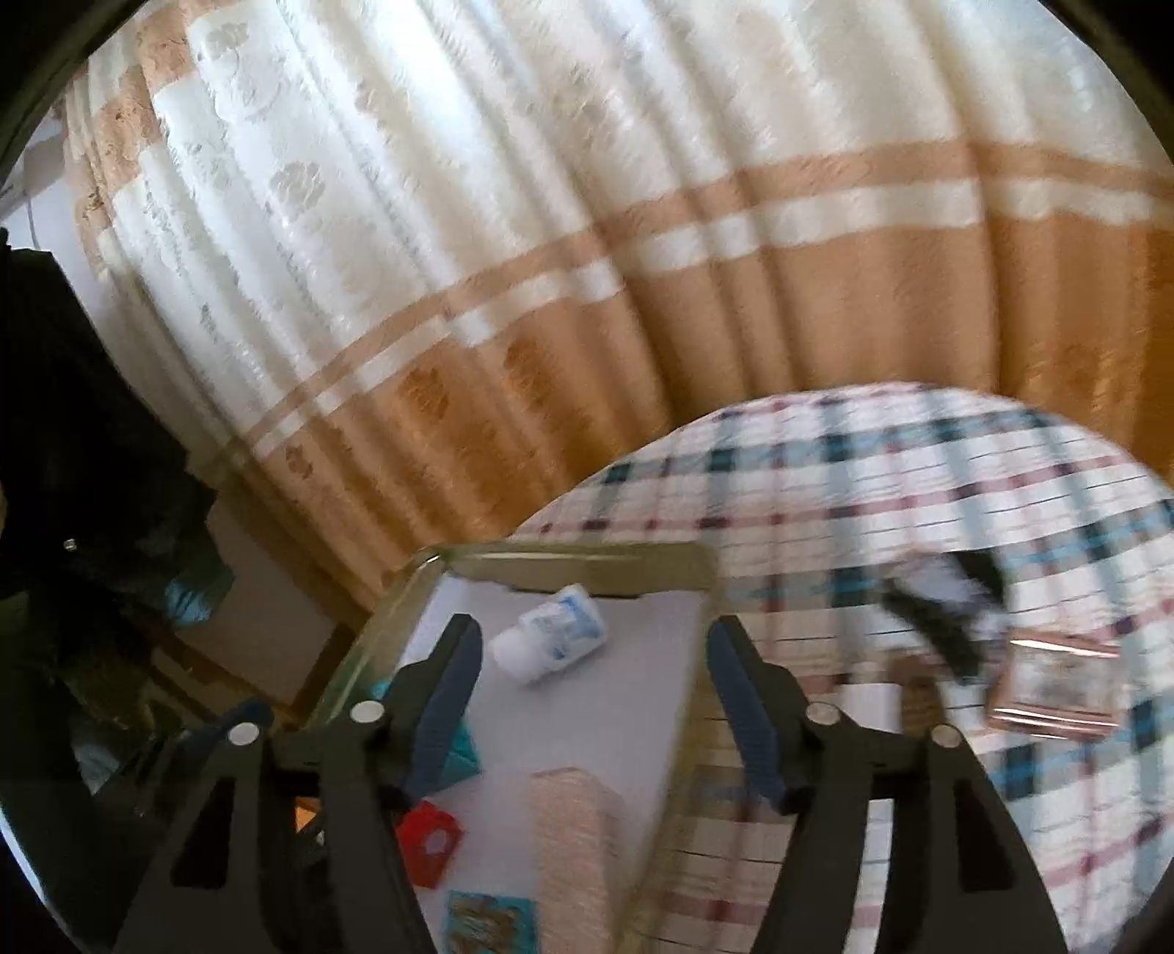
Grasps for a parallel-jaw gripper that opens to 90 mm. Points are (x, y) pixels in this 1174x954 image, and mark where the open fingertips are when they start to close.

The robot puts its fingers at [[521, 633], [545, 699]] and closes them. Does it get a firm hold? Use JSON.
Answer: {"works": true}

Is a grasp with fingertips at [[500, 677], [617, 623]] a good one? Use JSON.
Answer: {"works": true}

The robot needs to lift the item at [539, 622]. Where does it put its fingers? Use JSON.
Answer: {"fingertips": [[486, 679], [629, 609]]}

